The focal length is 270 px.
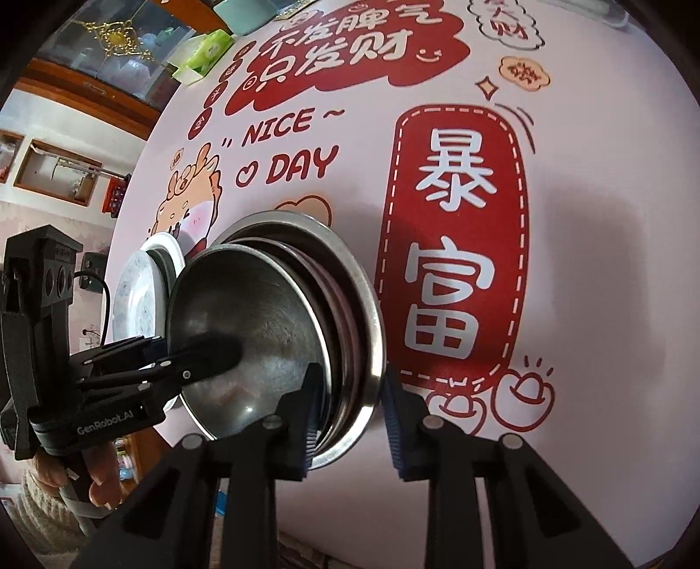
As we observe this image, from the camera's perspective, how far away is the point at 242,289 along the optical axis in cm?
14.1

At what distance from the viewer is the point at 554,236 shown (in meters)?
0.127

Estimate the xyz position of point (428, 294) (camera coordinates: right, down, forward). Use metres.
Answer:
(0.047, -0.004, 0.157)

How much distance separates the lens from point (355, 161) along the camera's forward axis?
185 millimetres

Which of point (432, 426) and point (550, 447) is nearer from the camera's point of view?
point (432, 426)

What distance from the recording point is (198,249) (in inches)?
9.82

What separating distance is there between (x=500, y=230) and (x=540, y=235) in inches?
1.06

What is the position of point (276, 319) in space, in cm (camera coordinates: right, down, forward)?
(-4.2, 1.0, 14.5)

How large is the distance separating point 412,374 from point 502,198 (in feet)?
0.413

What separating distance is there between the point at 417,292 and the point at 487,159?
0.106 m

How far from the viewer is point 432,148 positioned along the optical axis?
16.2 cm

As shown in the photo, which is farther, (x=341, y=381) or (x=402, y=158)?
(x=402, y=158)

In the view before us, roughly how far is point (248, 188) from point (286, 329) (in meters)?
0.162

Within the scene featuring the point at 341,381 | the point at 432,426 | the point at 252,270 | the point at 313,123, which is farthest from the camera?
the point at 313,123

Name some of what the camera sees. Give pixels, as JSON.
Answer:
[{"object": "green tissue box", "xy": [203, 54]}]

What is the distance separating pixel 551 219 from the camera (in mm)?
128

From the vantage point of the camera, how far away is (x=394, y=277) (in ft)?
0.545

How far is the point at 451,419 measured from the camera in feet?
0.471
